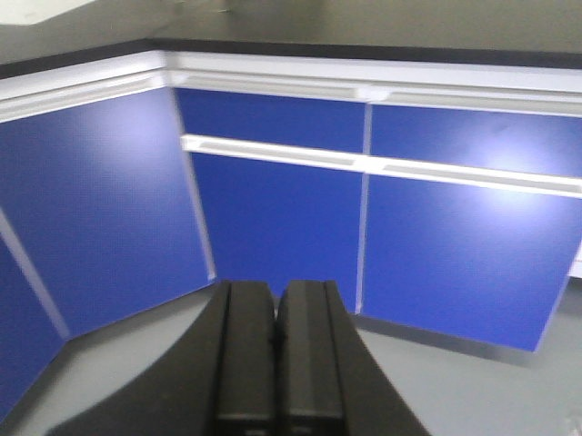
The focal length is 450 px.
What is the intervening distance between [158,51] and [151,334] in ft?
2.662

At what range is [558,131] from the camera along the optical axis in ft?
2.095

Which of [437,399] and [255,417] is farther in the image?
[437,399]

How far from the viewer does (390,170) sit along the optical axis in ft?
2.621

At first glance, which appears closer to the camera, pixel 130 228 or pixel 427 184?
pixel 427 184

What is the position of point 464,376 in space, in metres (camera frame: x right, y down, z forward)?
(0.445, 0.434, 1.097)

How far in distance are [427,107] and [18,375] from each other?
1038 mm

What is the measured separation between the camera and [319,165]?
0.878 m

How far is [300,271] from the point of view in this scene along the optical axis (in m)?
1.051

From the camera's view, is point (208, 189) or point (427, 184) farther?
point (208, 189)

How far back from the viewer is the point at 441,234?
849mm

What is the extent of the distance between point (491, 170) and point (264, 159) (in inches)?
16.62

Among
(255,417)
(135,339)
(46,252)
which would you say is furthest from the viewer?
(135,339)

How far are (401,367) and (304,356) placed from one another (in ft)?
3.776

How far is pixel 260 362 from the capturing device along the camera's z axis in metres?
0.086

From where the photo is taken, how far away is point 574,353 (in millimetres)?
1087

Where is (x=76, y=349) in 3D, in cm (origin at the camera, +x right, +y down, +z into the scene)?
(-56.6, 42.1, 125.8)

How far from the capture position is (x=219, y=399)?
77 mm

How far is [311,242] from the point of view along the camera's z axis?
100.4cm

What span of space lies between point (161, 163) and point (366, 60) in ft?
1.544

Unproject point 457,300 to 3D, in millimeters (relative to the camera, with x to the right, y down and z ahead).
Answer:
(357, 207, 912)

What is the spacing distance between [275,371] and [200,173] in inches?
36.62

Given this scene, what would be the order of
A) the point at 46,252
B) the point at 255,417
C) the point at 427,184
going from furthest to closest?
1. the point at 46,252
2. the point at 427,184
3. the point at 255,417
